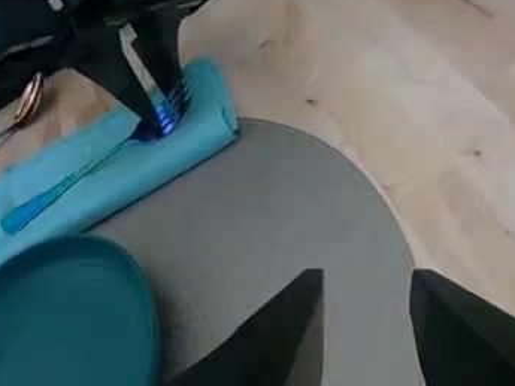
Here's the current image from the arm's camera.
**I need the approach-axis distance from the fingertips to the blue fork.**
27.3 centimeters

**How far left or right should I steer the arm to line up with the blue fork?**
26.2 centimeters to the left

